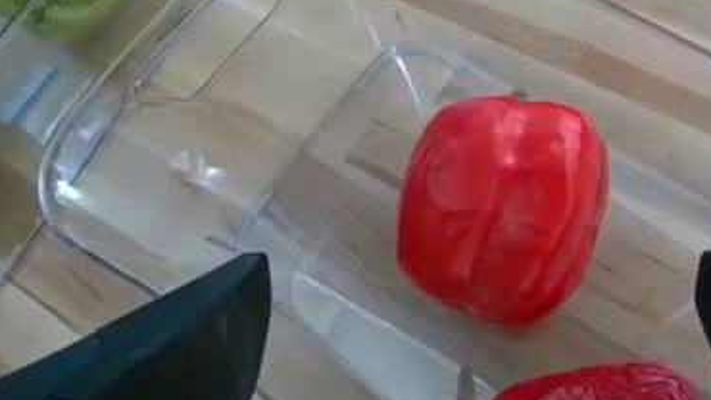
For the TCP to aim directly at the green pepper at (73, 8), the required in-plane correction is 19cm to the left and 3cm up.
